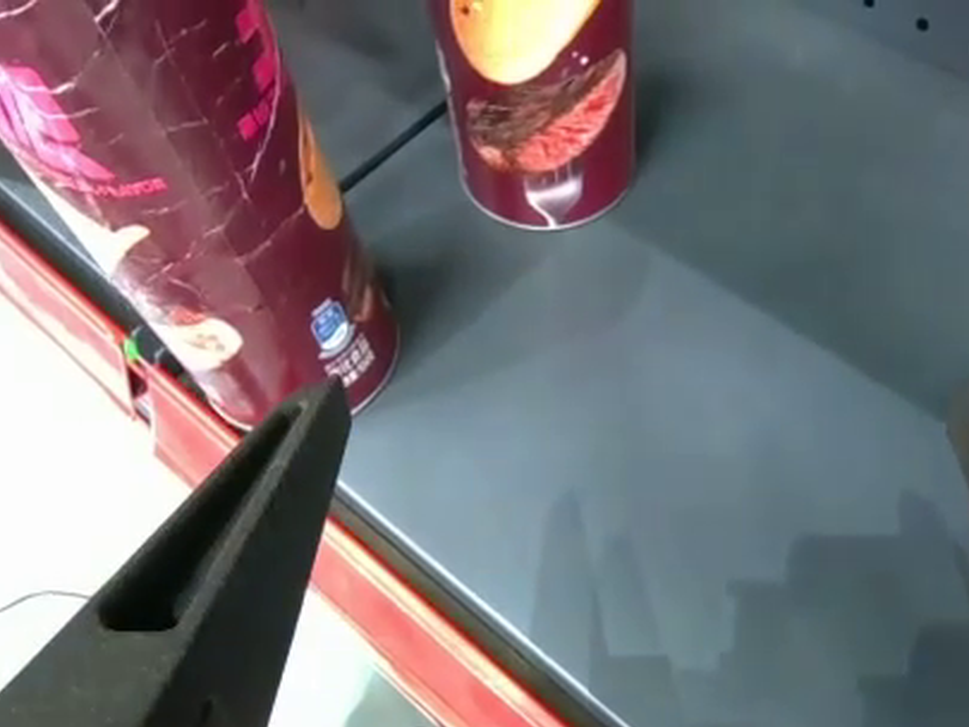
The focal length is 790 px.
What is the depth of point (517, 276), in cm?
27.5
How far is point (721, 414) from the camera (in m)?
0.249
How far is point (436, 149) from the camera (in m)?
0.304
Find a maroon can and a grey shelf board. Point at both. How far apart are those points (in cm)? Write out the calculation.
Maroon can: pixel (135, 94), depth ≈ 13.1 cm
Grey shelf board: pixel (649, 453), depth ≈ 24.3 cm
Gap in the image plane ≈ 11.4 cm
Depth gap = 24.3 - 13.1 = 11.2 cm
Distance = √(gap in the image plane² + depth gap²) = √(11.4² + 11.2²) = 16.0 cm
